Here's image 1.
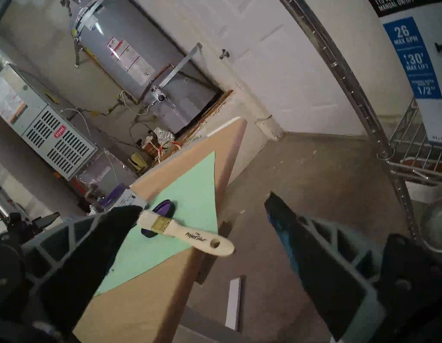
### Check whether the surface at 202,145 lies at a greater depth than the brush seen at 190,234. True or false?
true

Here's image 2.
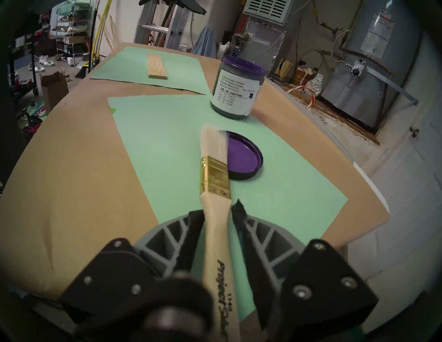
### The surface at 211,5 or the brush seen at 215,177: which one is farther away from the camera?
the surface at 211,5

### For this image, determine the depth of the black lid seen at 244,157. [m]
~0.19 m

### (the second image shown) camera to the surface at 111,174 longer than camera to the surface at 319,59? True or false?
false

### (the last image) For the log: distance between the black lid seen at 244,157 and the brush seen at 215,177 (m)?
~0.07 m

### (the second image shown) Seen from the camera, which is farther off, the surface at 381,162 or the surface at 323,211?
the surface at 381,162

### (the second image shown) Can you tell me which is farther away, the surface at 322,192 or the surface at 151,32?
the surface at 151,32

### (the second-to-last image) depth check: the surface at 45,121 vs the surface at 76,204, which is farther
the surface at 76,204

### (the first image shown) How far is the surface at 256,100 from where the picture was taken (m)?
~1.72 m

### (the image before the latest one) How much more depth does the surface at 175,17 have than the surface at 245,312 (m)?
~0.48 m

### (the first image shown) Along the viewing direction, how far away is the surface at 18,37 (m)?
~1.61 m

